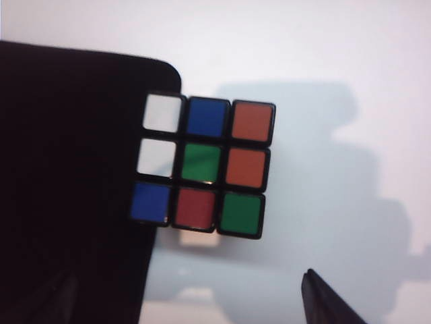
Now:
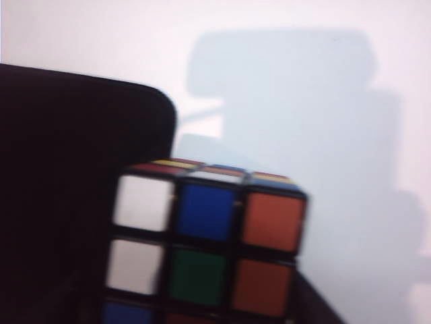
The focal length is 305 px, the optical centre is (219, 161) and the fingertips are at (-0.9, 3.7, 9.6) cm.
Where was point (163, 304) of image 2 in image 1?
[177, 183]
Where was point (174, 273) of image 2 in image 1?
[184, 161]
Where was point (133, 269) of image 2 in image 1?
[155, 159]
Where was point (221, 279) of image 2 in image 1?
[217, 163]
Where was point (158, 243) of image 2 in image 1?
[173, 140]
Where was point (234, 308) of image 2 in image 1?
[227, 183]
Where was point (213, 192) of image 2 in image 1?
[211, 104]
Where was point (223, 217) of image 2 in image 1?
[218, 120]
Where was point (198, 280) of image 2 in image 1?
[201, 165]
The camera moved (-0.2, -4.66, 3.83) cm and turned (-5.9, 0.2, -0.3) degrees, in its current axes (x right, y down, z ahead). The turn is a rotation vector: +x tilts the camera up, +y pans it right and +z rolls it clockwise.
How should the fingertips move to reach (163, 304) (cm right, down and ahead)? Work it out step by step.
Match in image 1: (177, 183)
Lens distortion: small
Corrected for the turn = (177, 183) rotated by (5.9, -0.2, 0.3) degrees = (176, 151)
Disparity in y = 151 − 304 = -153 px
Pixels from centre = 151 − 161 = -10 px
Depth = (focal length × move down − pixels from centre × move ahead) / disparity = (305 × (-4.66) − (-10) × 3.83) / (-153) = (-1421.3 − (-38.3)) / (-153) = -1383 / (-153) = 9.0 cm
Right of the camera = (x − centre x) × depth / focal length = (163 − 219) × 9.0 / 305 = -1.7 cm
Down from the camera = (y − centre y) × depth / focal length = (304 − 161) × 9.0 / 305 = 4.2 cm
From the fingertips = (right, down, depth) − fingertips = (-1.7, 4.2, 9.0) − (-0.9, 3.7, 9.6) = (-0.8, 0.5, -0.6) cm
Would the fingertips close on that exact spot? yes
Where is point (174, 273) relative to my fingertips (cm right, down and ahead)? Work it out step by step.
Match in image 1: (184, 161)
Lens distortion: small
Corrected for the turn = (184, 161) rotated by (5.9, -0.2, 0.3) degrees = (183, 129)
Disparity in y = 129 − 273 = -144 px
Pixels from centre = 129 − 161 = -32 px
Depth = (focal length × move down − pixels from centre × move ahead) / disparity = (305 × (-4.66) − (-32) × 3.83) / (-144) = (-1421.3 − (-122.56)) / (-144) = -1298.74 / (-144) = 9.0 cm
Right of the camera = (x − centre x) × depth / focal length = (174 − 219) × 9.0 / 305 = -1.3 cm
Down from the camera = (y − centre y) × depth / focal length = (273 − 161) × 9.0 / 305 = 3.3 cm
From the fingertips = (right, down, depth) − fingertips = (-1.3, 3.3, 9.0) − (-0.9, 3.7, 9.6) = (-0.4, -0.4, -0.6) cm
Would the fingertips close on that exact spot? yes
